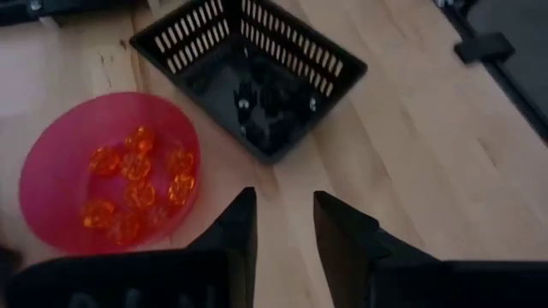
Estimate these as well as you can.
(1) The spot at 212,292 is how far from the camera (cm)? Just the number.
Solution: 3.7
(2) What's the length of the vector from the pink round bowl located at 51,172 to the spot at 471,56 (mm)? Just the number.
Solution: 385
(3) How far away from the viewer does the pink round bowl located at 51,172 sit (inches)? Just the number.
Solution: 7.7
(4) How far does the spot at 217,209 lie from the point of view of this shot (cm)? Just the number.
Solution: 21.6
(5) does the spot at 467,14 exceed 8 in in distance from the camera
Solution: Yep
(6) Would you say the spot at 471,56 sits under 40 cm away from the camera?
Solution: Yep
